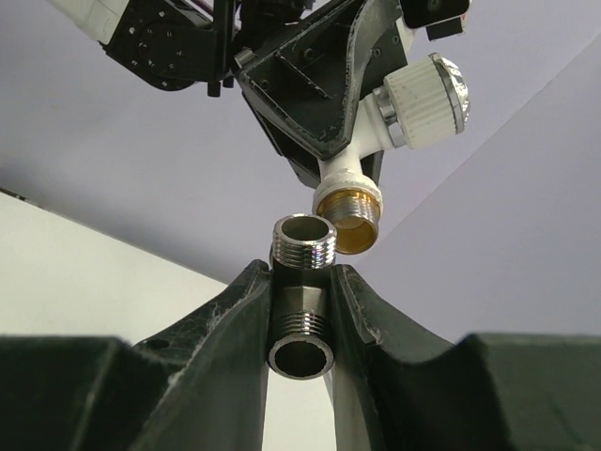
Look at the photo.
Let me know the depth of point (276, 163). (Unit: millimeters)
approximately 793 mm

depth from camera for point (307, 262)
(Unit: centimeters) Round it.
approximately 13 cm

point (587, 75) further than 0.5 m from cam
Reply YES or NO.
YES

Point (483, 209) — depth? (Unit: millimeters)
approximately 821 mm

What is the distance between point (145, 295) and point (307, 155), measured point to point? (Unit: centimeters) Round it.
approximately 59 cm

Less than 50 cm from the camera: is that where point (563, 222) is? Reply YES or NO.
NO

